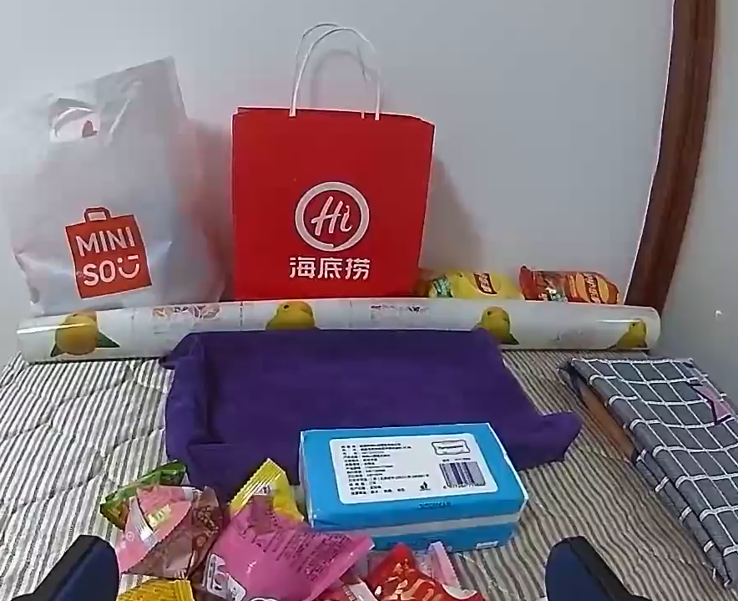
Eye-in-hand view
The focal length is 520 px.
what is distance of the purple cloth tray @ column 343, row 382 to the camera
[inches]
about 21.5 inches
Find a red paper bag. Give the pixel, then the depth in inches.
column 335, row 206, 23.0 inches
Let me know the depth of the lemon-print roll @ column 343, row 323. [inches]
about 23.1 inches
